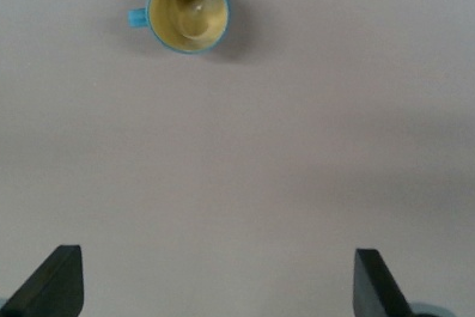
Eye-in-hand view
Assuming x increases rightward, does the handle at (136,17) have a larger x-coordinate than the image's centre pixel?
no

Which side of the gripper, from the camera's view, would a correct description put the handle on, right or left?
left

